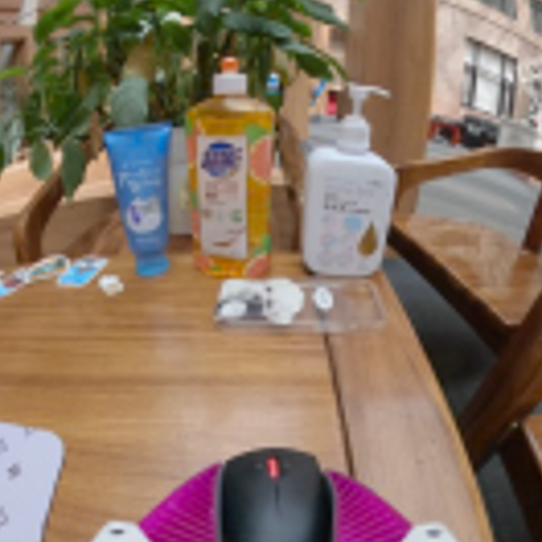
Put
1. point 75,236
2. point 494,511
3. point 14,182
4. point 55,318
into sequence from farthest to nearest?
point 14,182 > point 75,236 > point 494,511 > point 55,318

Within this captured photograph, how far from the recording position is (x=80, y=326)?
0.990ft

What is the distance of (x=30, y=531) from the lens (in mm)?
130

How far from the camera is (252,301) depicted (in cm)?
31.6

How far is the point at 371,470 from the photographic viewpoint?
0.185 m

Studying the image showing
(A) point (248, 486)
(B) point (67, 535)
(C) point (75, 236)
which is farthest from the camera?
(C) point (75, 236)

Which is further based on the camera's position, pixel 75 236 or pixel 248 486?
pixel 75 236

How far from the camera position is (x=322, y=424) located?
0.218m

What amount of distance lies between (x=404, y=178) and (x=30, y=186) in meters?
1.965

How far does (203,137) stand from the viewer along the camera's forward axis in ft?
1.005

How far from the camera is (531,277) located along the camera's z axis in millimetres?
795

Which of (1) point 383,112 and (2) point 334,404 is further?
(1) point 383,112

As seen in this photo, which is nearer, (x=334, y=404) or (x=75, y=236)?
(x=334, y=404)

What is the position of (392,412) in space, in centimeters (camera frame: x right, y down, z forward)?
(8.4, 9.5, 22.4)

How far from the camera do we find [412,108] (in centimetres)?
125.4

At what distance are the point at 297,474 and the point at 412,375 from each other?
17.2 centimetres

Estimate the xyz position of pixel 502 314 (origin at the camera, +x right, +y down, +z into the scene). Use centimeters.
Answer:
(47.4, 6.6, 62.2)

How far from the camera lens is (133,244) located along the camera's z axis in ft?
1.185

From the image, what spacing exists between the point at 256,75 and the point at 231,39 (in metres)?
0.107

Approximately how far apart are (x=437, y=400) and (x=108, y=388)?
24.6 cm

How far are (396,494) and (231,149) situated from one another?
0.293 meters

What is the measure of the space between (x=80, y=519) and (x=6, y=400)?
0.438 feet

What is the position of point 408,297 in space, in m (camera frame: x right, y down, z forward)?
(0.569, 0.094, 1.415)
